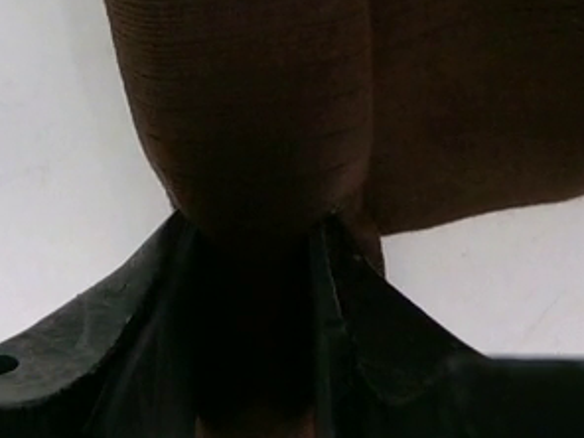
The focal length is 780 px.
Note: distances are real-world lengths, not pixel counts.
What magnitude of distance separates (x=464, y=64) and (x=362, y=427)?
0.121 meters

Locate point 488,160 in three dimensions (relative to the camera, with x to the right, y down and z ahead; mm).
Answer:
(40, -12, 158)

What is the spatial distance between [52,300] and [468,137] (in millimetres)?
97

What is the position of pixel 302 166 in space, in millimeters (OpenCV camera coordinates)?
(2, -9, 129)

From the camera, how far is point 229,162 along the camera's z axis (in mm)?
126

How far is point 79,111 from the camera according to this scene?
0.500 feet

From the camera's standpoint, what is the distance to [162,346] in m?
0.082

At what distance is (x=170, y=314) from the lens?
0.299 ft

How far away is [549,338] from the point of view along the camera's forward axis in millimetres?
192

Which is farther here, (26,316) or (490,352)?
(490,352)

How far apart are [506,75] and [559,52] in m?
0.011

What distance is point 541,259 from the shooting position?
7.08 inches

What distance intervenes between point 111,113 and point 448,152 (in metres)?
0.068

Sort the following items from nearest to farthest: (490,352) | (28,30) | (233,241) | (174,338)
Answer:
(174,338)
(233,241)
(28,30)
(490,352)

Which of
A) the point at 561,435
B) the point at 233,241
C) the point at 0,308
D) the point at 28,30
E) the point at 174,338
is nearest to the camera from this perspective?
the point at 561,435

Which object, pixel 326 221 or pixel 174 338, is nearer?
pixel 174 338

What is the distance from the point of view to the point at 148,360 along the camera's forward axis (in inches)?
3.04

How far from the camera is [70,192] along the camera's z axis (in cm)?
16.2

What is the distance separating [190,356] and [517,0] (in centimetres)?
9.4

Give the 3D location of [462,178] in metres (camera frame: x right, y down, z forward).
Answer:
(0.035, -0.009, 0.160)

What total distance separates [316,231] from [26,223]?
70mm

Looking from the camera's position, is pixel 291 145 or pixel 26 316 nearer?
pixel 291 145

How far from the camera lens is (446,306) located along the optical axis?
185 mm
